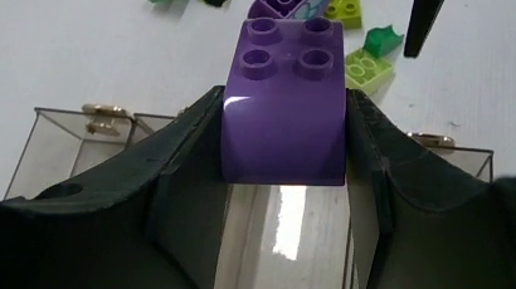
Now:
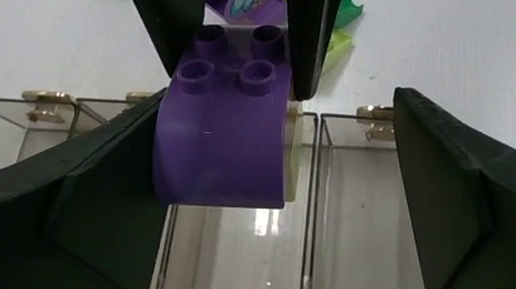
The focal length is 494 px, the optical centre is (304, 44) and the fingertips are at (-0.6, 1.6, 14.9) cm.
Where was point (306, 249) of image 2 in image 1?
[347, 266]
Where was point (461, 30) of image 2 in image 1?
[499, 62]
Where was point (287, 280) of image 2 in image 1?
out of view
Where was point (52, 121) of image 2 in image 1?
[108, 133]
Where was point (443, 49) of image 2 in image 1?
[482, 80]
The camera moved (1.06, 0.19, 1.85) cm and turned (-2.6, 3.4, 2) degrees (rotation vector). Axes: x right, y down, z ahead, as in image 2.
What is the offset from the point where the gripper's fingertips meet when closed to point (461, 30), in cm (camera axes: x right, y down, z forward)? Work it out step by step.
In image 1: (499, 62)
Lens distortion: small
Corrected for the turn = (499, 62) rotated by (2.6, -3.4, -2) degrees = (466, 33)
Shift in x = 466 - 461 = 5 px, too small to triangulate
Depth: about 37.8 cm
Right of the camera = (x - centre x) * depth / focal length = (461 - 304) * 37.8 / 494 = 12.0 cm
Down from the camera = (y - centre y) * depth / focal length = (30 - 44) * 37.8 / 494 = -1.1 cm
From the fingertips = (right, down, depth) - fingertips = (12.0, -1.1, 37.8) - (-0.6, 1.6, 14.9) = (12.6, -2.7, 22.9) cm
Would the fingertips close on that exact spot? no
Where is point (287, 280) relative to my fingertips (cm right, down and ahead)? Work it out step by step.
In image 1: out of view, so can't triangulate
Depth: about 31.2 cm
Right of the camera: about -1.1 cm
Down from the camera: about 15.1 cm
From the fingertips = (right, down, depth) - fingertips = (-1.1, 15.1, 31.2) - (-0.6, 1.6, 14.9) = (-0.5, 13.5, 16.3) cm
Would the fingertips close on that exact spot? no
